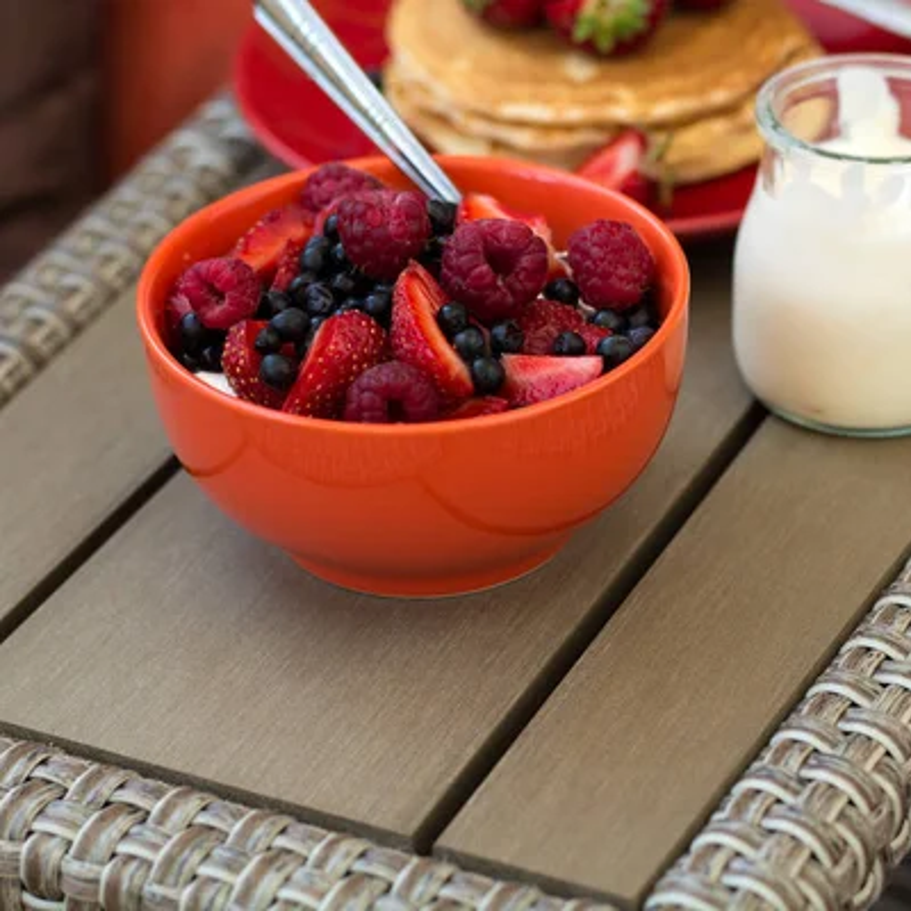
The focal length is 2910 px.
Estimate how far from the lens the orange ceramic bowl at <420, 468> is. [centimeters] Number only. 70.6
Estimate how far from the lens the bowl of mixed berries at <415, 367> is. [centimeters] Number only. 71.6
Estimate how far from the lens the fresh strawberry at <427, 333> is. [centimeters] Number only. 72.0
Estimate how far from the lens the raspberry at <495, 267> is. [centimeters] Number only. 74.0
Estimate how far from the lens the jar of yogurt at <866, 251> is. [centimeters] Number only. 78.4
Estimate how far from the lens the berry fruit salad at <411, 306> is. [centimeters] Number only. 72.3
